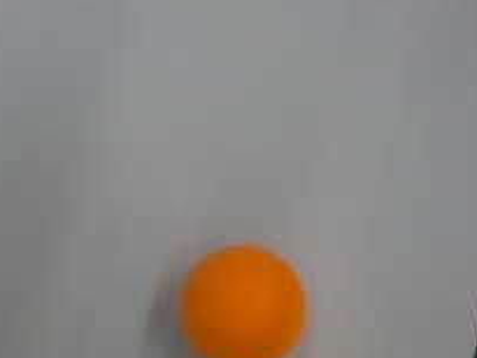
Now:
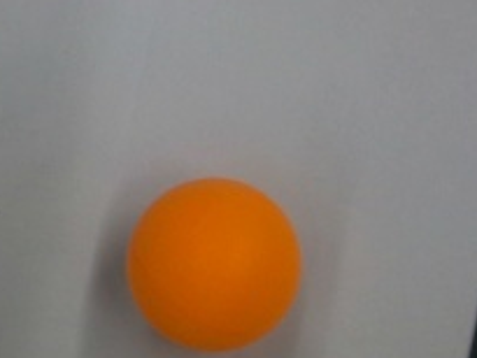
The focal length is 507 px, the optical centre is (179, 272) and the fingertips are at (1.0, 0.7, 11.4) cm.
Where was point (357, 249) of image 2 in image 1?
[360, 300]
